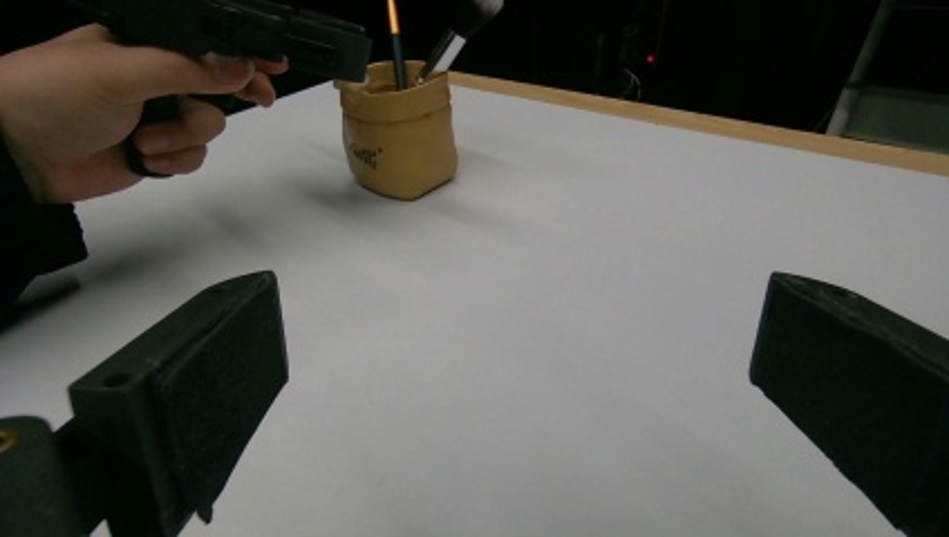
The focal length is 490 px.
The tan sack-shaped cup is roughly 7.7 centimetres across.
